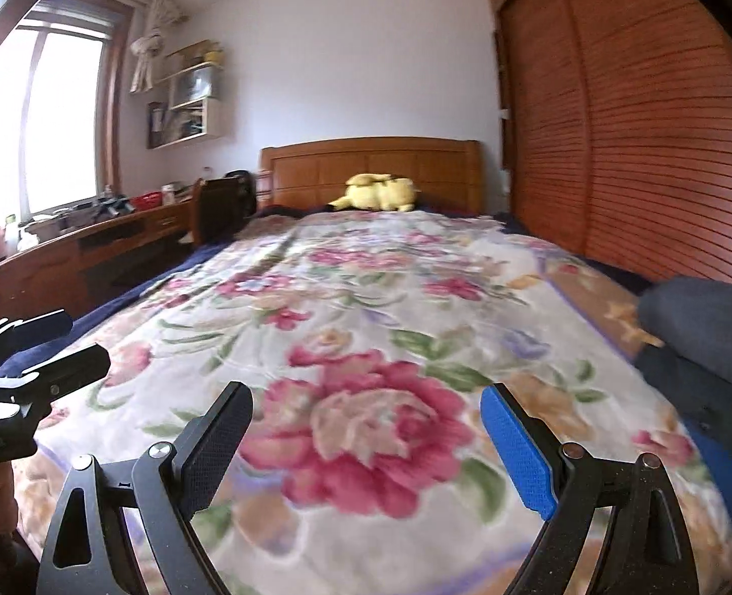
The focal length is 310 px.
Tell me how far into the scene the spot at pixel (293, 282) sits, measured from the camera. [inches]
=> Around 30 inches
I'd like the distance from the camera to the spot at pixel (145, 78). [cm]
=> Around 123 centimeters
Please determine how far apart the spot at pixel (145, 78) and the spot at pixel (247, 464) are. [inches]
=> Around 88 inches
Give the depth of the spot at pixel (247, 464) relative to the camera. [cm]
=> Around 26 centimeters
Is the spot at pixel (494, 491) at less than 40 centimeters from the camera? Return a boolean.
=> True
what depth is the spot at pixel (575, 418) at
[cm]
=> Around 27 centimeters
